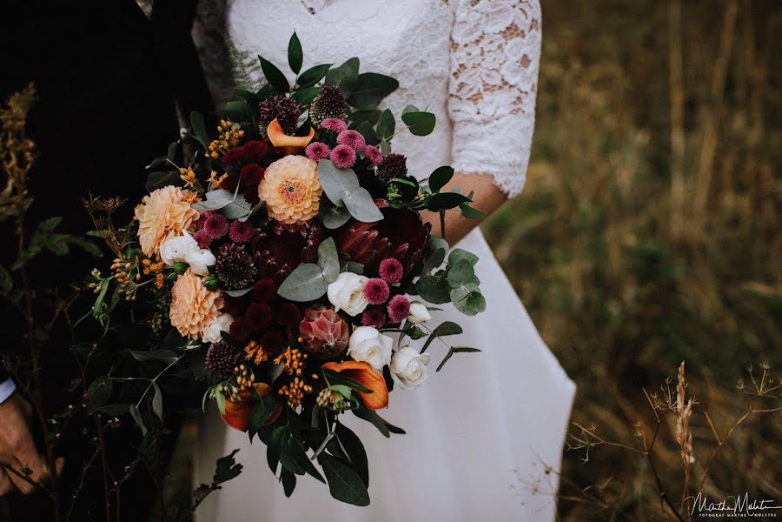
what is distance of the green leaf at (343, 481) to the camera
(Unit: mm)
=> 998 mm
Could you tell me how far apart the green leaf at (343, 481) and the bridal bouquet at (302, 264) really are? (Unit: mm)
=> 253 mm
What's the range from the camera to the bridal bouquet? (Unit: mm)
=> 954 mm
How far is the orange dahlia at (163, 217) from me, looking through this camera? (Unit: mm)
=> 998 mm
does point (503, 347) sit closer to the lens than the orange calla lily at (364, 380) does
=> no
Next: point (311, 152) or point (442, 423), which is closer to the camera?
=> point (311, 152)
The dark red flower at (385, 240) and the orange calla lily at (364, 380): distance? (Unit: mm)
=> 156 mm
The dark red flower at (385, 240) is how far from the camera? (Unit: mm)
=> 968 mm
